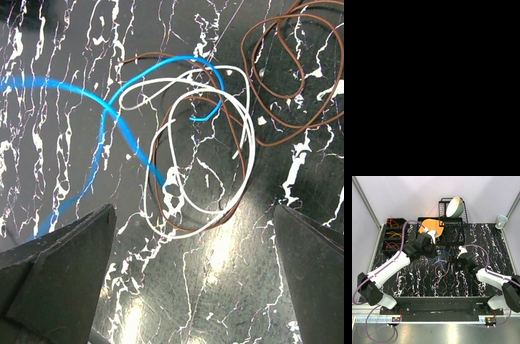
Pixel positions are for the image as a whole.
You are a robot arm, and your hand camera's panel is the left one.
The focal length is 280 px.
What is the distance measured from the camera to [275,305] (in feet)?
0.659

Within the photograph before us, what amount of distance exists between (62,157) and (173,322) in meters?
0.221

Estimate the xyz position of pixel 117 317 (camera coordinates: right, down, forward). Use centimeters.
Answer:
(-5.7, 15.1, 29.5)

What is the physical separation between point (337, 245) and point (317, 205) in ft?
0.363

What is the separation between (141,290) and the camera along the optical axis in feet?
0.902

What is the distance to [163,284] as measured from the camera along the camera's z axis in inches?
10.23

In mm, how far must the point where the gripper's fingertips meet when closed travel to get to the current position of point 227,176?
83

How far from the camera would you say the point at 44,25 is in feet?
1.191

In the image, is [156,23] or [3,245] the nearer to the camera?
[156,23]

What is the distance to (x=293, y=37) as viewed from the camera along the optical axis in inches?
7.60

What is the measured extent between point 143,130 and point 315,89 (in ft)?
0.504

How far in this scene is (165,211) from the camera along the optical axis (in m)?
0.258

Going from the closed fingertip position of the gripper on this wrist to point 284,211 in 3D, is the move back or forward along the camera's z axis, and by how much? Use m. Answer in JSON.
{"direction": "back", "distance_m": 0.021}

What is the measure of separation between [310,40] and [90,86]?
0.225 m

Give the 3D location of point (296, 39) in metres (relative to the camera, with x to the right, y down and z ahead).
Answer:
(0.089, -0.094, 0.191)

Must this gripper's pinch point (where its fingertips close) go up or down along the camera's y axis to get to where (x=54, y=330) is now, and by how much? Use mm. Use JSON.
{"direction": "down", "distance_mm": 28}

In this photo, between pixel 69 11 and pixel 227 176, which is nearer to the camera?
pixel 227 176

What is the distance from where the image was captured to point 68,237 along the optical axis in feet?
0.331

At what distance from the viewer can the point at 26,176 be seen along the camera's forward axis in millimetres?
388

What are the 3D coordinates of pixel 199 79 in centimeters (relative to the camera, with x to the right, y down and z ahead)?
(2.4, -7.8, 23.7)

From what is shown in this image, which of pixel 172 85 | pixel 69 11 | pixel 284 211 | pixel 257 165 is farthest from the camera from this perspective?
pixel 69 11

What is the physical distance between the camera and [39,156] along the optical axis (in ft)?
1.217

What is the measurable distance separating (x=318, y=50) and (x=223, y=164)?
0.346 ft

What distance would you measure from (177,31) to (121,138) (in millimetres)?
113

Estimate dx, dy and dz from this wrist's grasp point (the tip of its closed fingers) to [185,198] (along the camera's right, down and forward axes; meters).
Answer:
(0.001, 0.002, 0.097)

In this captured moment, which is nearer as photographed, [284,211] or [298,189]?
[284,211]

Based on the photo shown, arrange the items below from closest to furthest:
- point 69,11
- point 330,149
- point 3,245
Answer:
point 330,149 → point 69,11 → point 3,245
